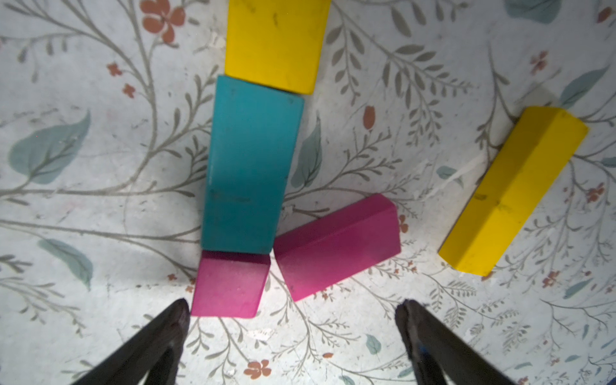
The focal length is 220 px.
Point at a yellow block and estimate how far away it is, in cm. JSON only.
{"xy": [548, 134], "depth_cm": 10.5}
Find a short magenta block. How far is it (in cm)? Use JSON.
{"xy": [323, 252], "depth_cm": 9.9}
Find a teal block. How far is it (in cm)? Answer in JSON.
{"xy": [257, 113], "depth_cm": 7.1}
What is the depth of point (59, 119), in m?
0.071
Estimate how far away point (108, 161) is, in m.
0.079
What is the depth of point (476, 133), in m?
0.114
